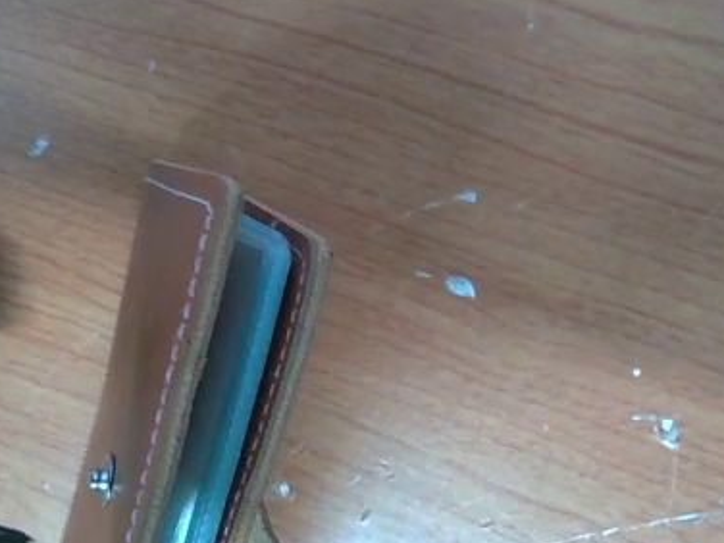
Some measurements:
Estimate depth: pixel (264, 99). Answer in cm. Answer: The camera is 16 cm from pixel (264, 99).
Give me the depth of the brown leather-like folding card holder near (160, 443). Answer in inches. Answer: It's 4 in away.
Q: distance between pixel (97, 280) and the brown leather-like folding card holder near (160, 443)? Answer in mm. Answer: Somewhere around 90 mm.
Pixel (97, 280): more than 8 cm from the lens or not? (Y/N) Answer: Y
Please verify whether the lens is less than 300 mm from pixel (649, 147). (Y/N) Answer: Y
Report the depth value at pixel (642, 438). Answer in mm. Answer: About 154 mm.
